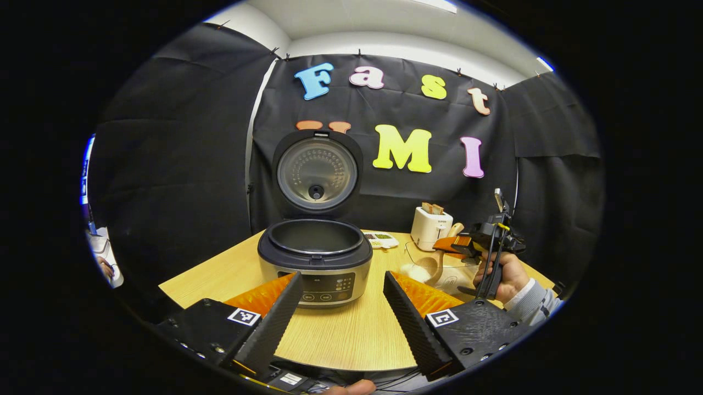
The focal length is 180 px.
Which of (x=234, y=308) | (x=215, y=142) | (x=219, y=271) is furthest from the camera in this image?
(x=215, y=142)

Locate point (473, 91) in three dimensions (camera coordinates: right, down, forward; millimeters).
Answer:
(838, -839, 749)

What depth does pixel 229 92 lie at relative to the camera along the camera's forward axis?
0.591m

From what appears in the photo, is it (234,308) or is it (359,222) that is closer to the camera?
(234,308)

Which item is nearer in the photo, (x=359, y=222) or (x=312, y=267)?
(x=312, y=267)

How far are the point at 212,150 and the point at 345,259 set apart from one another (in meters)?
0.862

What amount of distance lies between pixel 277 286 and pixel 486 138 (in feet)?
4.059

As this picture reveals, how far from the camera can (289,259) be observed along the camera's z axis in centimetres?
24.5

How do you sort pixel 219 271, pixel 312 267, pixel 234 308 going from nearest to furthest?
pixel 234 308 < pixel 312 267 < pixel 219 271

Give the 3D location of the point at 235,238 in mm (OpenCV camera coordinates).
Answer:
(-667, 260, 837)

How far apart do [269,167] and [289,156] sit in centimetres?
60.2

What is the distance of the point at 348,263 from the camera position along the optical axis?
0.844 ft

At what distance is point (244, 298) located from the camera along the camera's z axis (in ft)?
0.264

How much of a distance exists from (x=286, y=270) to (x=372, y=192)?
72.5 cm

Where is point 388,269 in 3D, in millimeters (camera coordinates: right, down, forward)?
(112, 235, 476)

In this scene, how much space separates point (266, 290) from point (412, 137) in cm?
97.6

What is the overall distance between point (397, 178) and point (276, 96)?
0.929 meters

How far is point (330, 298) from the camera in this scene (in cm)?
25.4

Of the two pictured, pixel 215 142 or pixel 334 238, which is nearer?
pixel 334 238

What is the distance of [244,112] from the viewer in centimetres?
74.3

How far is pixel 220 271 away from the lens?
0.318 meters

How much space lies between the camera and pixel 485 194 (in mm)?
802

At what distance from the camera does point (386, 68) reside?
0.802 m
